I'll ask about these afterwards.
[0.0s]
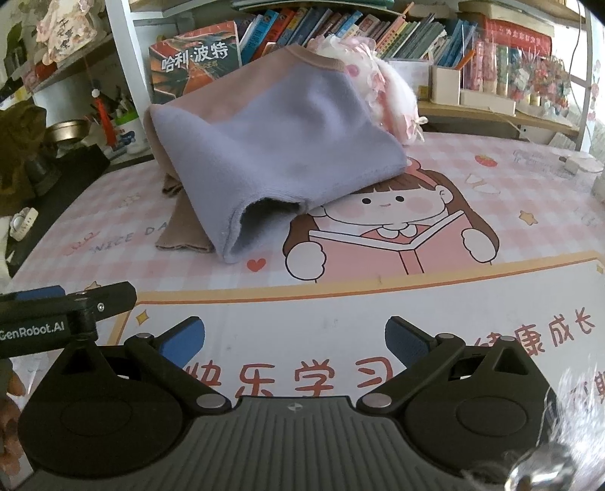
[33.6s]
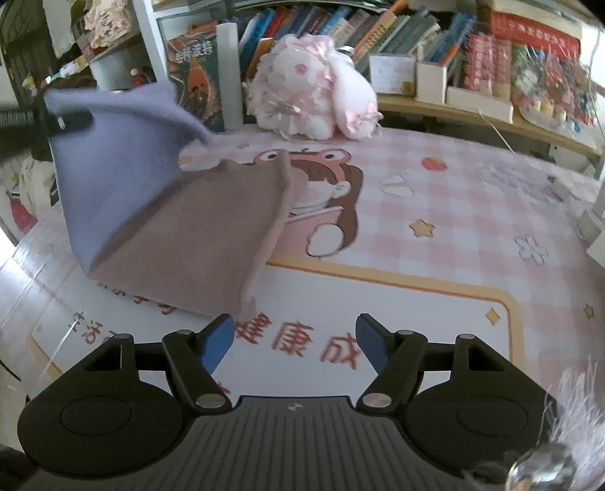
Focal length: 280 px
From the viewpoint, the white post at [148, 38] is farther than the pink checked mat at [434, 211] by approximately 16.5 cm.
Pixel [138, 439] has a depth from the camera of 4.0 cm.
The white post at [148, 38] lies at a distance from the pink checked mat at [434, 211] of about 67.0 cm.
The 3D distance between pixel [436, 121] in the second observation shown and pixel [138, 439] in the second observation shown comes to 55.2 cm.
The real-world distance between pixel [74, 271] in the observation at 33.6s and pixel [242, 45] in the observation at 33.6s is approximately 53.9 cm.
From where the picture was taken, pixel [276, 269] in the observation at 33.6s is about 25.2 cm away.
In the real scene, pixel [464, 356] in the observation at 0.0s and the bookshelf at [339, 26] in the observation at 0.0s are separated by 53.3 cm, point to point.
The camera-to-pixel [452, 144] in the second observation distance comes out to 37.1 cm.
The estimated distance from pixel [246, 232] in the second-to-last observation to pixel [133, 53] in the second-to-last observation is 42.7 cm.
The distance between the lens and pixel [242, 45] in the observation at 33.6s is 48.2 cm.
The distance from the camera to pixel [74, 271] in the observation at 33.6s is 29.6 cm.
